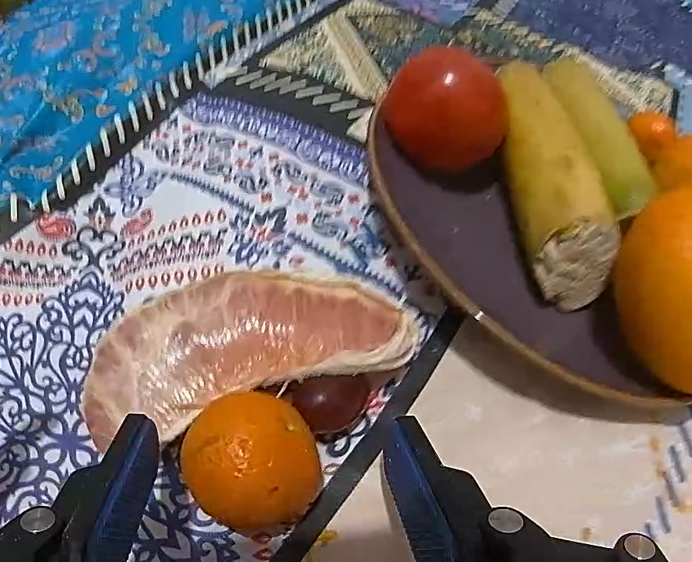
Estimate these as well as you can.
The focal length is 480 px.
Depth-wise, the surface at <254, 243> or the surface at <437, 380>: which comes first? surface at <437, 380>
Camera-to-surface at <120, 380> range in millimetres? 132
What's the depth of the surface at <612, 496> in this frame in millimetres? 127
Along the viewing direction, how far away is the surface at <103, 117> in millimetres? 216
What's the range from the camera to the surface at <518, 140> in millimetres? 173
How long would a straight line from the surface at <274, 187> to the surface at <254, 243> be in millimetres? 28
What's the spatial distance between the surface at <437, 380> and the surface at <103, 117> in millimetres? 203
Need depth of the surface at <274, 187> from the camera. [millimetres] 195
